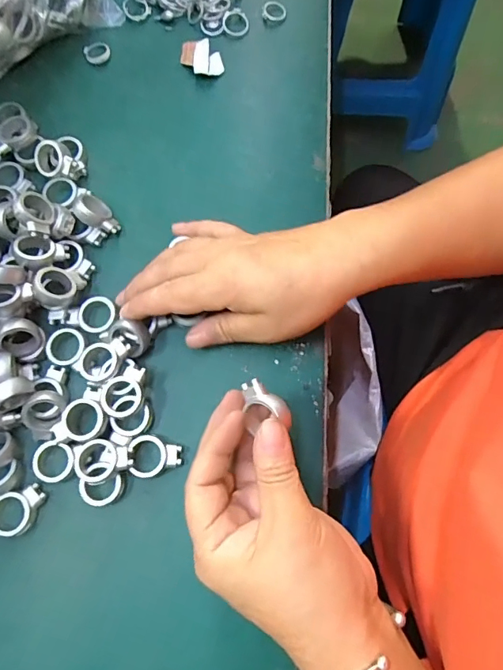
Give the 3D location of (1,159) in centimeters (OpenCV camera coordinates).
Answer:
(-19.0, -13.3, 33.9)

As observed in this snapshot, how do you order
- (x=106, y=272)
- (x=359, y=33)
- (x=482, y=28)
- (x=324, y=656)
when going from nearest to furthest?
(x=324, y=656), (x=106, y=272), (x=359, y=33), (x=482, y=28)

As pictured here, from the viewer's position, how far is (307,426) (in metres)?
0.29

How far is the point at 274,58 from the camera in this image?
370 millimetres

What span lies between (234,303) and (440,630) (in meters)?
0.19

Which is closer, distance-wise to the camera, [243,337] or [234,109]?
[243,337]

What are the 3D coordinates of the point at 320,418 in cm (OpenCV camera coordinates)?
(4.5, 5.4, 29.0)

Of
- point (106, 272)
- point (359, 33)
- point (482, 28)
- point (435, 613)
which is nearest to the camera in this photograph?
point (435, 613)

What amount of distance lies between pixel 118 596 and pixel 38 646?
0.05m

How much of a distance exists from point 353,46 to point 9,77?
3.604ft

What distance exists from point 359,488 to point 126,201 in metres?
0.41

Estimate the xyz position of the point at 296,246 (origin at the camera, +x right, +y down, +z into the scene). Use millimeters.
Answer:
(26, -51, 259)

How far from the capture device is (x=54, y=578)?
271 mm

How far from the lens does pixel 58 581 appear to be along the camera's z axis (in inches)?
10.64

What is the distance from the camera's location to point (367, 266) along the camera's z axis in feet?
0.83

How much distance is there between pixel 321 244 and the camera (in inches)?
10.15

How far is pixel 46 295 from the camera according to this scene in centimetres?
28.6

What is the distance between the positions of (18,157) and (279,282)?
23.7cm

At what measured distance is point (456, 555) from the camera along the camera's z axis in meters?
0.21

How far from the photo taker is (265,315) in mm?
259

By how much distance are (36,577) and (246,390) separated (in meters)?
0.18

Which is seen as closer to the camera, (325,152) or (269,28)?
(325,152)
